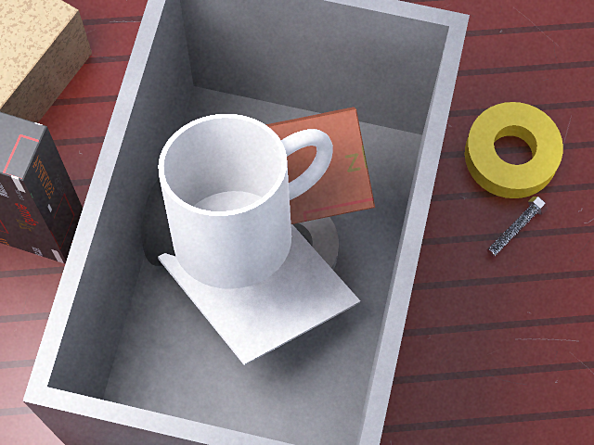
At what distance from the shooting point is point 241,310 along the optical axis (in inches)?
32.66

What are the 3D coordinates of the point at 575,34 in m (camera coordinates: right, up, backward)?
(0.218, 0.147, -0.972)

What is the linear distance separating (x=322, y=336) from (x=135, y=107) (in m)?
0.224

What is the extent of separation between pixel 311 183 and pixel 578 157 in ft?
0.864

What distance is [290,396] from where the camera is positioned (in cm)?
86.9

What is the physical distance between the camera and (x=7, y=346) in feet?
2.898

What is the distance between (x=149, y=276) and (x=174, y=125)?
0.112 meters

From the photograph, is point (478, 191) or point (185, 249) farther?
point (478, 191)

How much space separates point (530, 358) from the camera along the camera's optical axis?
883 mm

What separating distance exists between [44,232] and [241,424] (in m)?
0.189

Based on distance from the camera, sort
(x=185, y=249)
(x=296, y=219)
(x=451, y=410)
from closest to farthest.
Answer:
(x=185, y=249)
(x=296, y=219)
(x=451, y=410)

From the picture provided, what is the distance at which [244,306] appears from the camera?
832 mm

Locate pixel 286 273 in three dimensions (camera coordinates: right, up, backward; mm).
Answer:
(-7, -35, -857)

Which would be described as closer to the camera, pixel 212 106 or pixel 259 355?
pixel 259 355

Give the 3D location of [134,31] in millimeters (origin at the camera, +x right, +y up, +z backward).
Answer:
(-127, 150, -971)

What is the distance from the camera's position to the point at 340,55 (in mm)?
851

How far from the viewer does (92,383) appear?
0.821 meters

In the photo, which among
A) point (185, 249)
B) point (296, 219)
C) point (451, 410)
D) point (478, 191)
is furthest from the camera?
point (478, 191)

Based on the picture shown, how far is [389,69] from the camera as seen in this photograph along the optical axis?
0.853 metres

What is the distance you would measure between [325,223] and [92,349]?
0.196 metres

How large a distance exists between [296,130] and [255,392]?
0.197 meters

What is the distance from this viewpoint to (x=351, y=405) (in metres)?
0.867

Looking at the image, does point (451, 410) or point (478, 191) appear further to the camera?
point (478, 191)
